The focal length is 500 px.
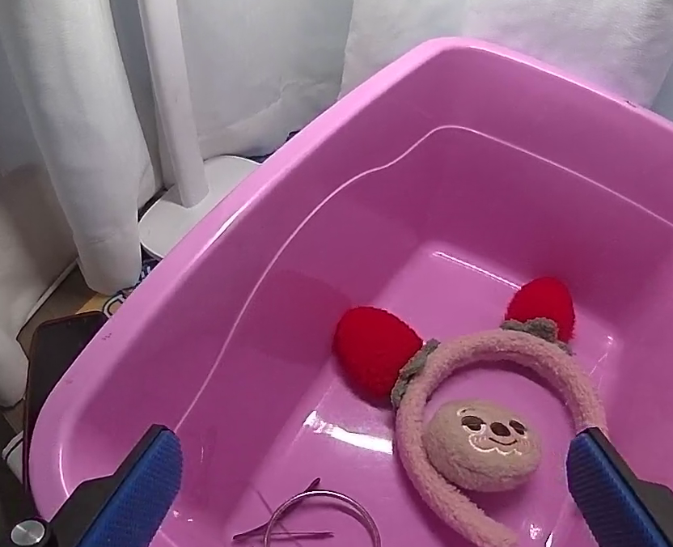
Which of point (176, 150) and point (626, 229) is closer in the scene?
point (626, 229)

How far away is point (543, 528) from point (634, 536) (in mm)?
257

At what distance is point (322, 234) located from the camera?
267 mm

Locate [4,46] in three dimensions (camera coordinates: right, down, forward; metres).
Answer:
(-0.201, -0.136, 0.225)

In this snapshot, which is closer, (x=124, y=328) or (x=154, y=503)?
(x=154, y=503)

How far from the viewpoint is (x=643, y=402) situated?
27.5 cm

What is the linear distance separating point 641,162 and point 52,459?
0.355 metres

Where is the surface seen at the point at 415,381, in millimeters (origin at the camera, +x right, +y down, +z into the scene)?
(51, 70, 315)

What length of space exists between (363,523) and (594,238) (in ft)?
0.861

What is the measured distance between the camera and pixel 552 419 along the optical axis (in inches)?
12.82

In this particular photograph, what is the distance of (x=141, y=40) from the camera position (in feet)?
1.013

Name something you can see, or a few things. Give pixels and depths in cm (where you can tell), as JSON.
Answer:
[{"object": "thin metal ring", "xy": [323, 545]}, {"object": "plush pink headband", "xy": [441, 400]}, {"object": "pink plastic tub", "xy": [546, 76], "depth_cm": 28.5}, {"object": "white lamp post", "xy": [158, 19], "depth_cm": 29.5}]

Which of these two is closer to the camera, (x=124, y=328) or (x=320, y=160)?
(x=124, y=328)

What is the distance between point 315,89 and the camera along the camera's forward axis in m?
0.491

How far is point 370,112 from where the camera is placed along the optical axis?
10.01 inches

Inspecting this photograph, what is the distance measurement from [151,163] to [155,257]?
0.082 meters

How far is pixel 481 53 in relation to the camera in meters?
0.297

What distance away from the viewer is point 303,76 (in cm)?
47.1
